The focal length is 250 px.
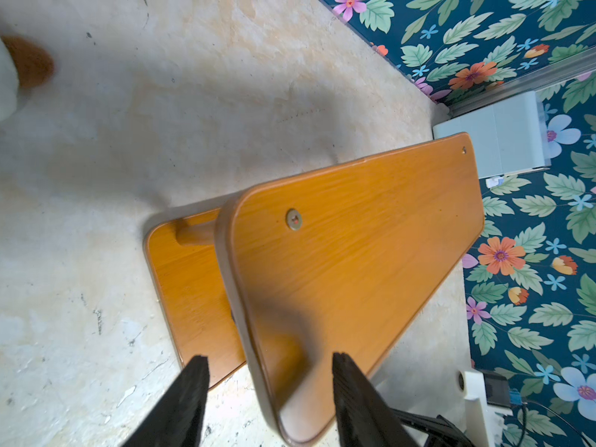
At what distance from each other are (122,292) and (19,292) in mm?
56

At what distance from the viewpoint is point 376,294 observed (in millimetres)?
131

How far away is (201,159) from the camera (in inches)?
8.93

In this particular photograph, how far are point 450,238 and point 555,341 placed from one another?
642 mm

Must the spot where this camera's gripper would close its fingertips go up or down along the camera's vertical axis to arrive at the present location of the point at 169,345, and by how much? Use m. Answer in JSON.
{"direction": "down", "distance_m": 0.042}

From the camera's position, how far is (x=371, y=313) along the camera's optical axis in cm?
12.6

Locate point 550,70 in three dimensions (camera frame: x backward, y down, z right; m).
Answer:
(-0.615, -0.319, 0.558)

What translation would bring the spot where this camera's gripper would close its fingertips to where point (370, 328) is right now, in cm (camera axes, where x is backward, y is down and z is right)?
(-2.9, -0.3, 4.3)

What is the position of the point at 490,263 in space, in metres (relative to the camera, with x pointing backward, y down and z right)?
(-0.698, 0.099, 0.494)

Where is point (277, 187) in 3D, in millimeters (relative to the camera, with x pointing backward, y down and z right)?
(-93, -13, -8)

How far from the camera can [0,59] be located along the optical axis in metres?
0.12

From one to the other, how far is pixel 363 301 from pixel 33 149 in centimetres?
22.1

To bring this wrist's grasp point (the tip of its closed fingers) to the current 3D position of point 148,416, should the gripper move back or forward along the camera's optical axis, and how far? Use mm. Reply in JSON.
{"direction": "back", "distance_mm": 34}

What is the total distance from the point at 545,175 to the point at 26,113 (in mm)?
895

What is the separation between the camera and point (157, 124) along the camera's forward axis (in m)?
0.20

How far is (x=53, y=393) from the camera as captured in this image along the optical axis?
143mm

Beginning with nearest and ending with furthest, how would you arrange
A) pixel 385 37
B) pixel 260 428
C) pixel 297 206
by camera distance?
pixel 297 206 < pixel 260 428 < pixel 385 37

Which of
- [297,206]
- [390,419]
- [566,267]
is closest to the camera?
[390,419]

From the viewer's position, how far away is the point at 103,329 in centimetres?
16.4

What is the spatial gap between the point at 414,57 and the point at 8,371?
2.377ft

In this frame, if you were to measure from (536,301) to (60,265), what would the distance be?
0.87 metres

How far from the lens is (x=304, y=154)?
32.2cm

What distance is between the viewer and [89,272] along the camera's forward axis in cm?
16.2

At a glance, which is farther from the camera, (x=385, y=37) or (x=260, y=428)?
(x=385, y=37)

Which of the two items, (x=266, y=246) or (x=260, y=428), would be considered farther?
(x=260, y=428)

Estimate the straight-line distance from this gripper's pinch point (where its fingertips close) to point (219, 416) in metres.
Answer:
0.17

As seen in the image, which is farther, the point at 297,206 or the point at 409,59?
the point at 409,59
